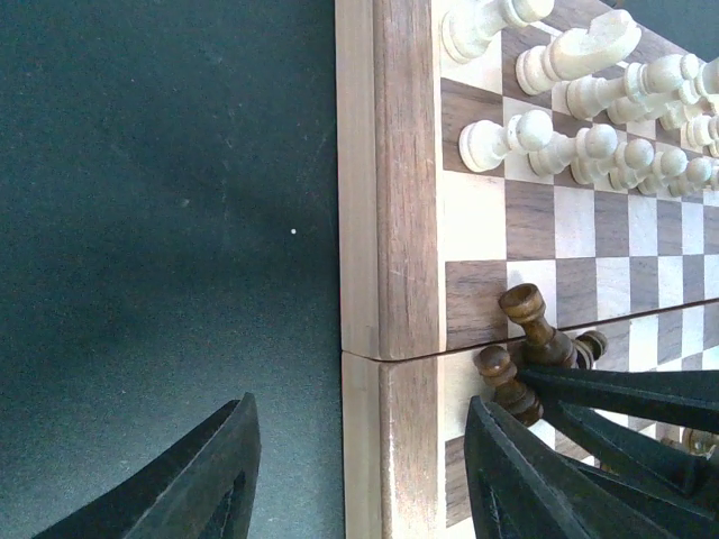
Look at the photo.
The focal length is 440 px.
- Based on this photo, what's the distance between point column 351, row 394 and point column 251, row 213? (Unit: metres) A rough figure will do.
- Around 0.07 meters.
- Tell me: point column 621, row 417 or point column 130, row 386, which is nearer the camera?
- Point column 130, row 386.
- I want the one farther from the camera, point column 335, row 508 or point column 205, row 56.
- Point column 335, row 508.
